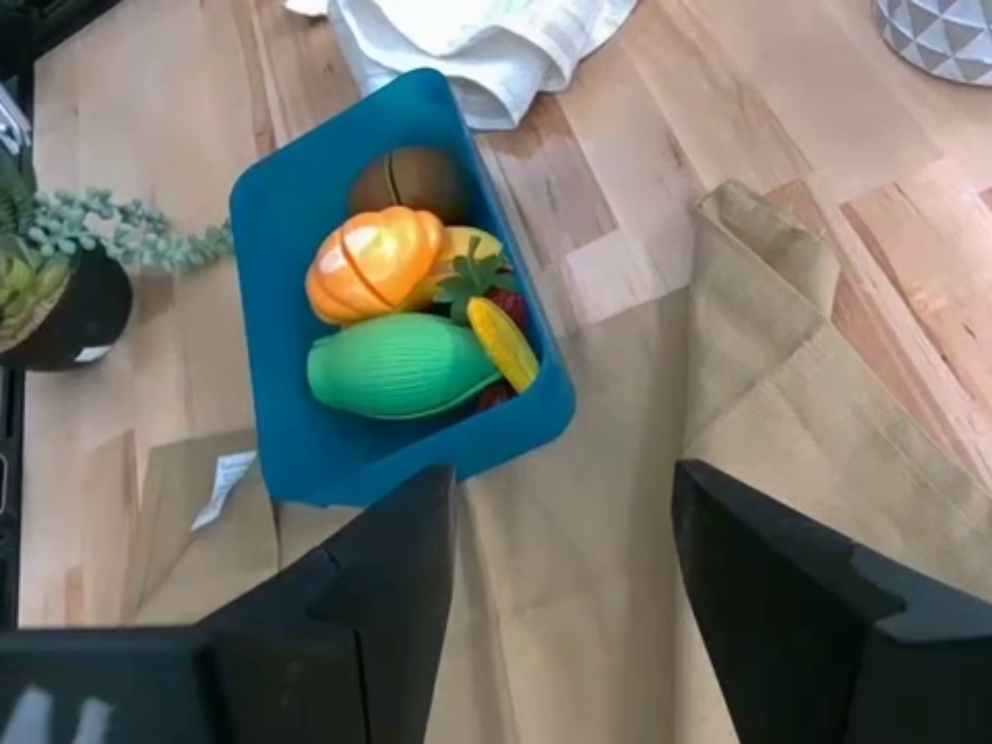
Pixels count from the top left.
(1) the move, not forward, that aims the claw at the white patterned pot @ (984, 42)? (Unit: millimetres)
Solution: Right by 175 millimeters and up by 86 millimeters.
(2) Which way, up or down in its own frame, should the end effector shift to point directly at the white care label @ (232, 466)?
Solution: Down.
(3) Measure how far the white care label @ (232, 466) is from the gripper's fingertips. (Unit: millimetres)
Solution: Approximately 297 millimeters.
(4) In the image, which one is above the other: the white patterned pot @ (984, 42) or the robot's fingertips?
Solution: The white patterned pot @ (984, 42).
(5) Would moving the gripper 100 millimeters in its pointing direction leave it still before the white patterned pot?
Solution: Yes.
